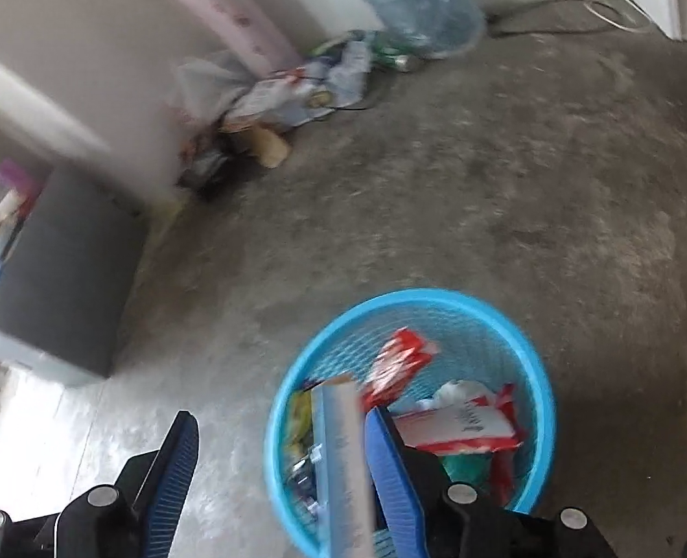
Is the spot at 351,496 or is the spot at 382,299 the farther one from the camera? the spot at 382,299
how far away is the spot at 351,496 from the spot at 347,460 24 mm
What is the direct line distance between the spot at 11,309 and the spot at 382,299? 944 mm
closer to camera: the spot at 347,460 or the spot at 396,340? the spot at 347,460
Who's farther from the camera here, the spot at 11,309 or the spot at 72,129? the spot at 72,129
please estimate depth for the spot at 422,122 799 mm
